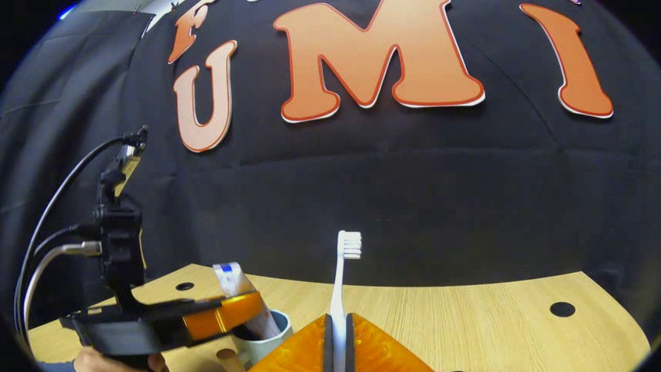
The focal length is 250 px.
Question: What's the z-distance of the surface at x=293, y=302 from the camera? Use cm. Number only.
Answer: 45.0

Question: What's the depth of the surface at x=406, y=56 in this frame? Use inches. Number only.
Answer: 13.2

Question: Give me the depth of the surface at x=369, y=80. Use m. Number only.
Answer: 0.372

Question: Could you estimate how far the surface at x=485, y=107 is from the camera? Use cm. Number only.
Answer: 31.4

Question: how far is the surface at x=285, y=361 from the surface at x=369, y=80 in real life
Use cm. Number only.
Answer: 41.7

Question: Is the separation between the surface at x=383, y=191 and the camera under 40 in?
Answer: Yes.

